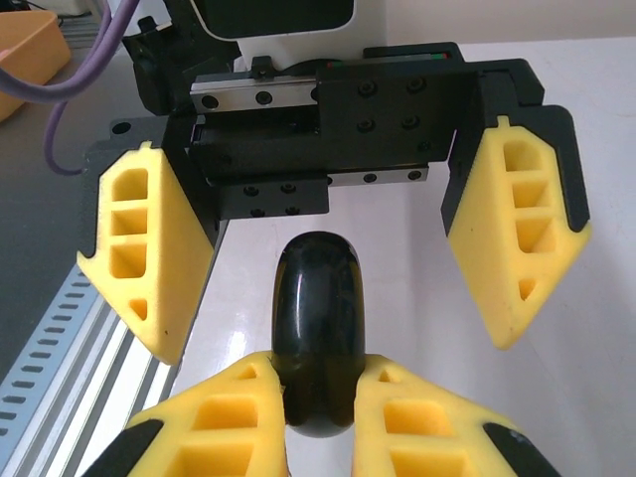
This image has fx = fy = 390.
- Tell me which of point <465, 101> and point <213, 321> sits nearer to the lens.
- The nearer one is point <465, 101>.
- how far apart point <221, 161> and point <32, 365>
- ~267 mm
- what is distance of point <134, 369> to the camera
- About 289 mm.
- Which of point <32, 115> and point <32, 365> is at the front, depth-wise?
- That's point <32, 365>.
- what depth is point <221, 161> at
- Its depth is about 153 mm.
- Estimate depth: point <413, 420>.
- Point <413, 420> sits about 70 mm away.
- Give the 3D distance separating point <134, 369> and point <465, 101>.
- It comes to 282 mm.
